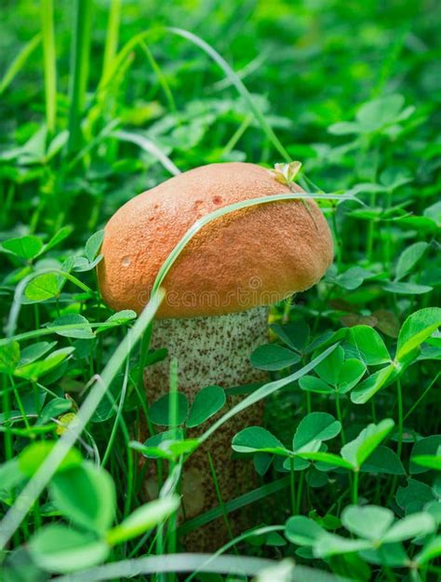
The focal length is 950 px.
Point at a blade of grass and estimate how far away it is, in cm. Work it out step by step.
Position in the image: (236, 85)
Endpoints: (174, 27), (290, 160)
Apparent size = sqrt((290 - 174)^2 + (160 - 27)^2) = 176 px
Actual size: about 7.2 cm
Distance = focal length * actual size / apparent size = 950 * 7.2 / 176 = 38.9 cm
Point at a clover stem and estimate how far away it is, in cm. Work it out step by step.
Position in the image: (399, 415)
Endpoints: (398, 378), (400, 455)
Apparent size = sqrt((400 - 398)^2 + (455 - 378)^2) = 77 px
Actual size: about 2.4 cm
Distance = focal length * actual size / apparent size = 950 * 2.4 / 77 = 29.6 cm
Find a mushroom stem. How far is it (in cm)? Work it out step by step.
Position in the image: (198, 372)
Endpoints: (207, 550), (213, 316)
Apparent size = sqrt((213 - 207)^2 + (550 - 316)^2) = 234 px
Actual size: about 8.2 cm
Distance = focal length * actual size / apparent size = 950 * 8.2 / 234 = 33.3 cm
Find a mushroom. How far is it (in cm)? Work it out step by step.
Position in the image: (212, 296)
Endpoints: (201, 548), (220, 165)
Apparent size = sqrt((220 - 201)^2 + (548 - 165)^2) = 383 px
Actual size: about 12.5 cm
Distance = focal length * actual size / apparent size = 950 * 12.5 / 383 = 31.0 cm
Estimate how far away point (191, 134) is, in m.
0.470
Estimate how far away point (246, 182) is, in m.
0.314
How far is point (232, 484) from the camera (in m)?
0.337
